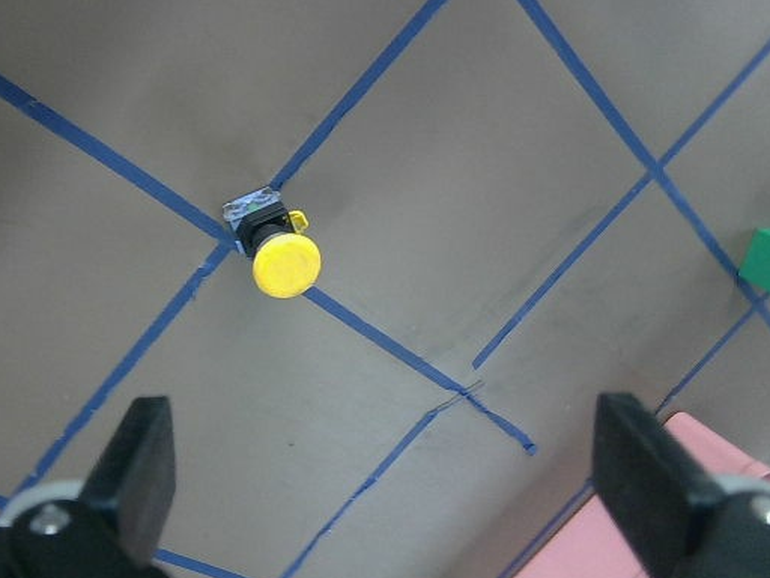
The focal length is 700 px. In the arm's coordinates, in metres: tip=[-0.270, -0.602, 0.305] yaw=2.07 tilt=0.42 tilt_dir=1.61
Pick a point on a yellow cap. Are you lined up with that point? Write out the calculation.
Yellow cap: at (286, 262)
Spot straight below the gripper: (177, 132)
Error right in the image ≈ 0.040 m
Error up in the image ≈ -0.058 m
Image right, in the arm's axes = (cos(yaw), sin(yaw)) = (cos(2.07), sin(2.07)) = (-0.479, 0.878)
Image up, in the arm's axes = (-sin(yaw), cos(yaw)) = (-0.878, -0.479)
Move = error right · image right + error up · image up = 0.040 · (-0.479, 0.878) + (-0.058) · (-0.878, -0.479) = (0.032, 0.063) m
Goal = tip + move = (-0.270, -0.602) + (0.032, 0.063) = (-0.238, -0.539) m
Distance to move = √(0.032² + 0.063²) = 0.071 m
Lined up (within 0.02 m)? 0.071 ≥ 0.02, so no
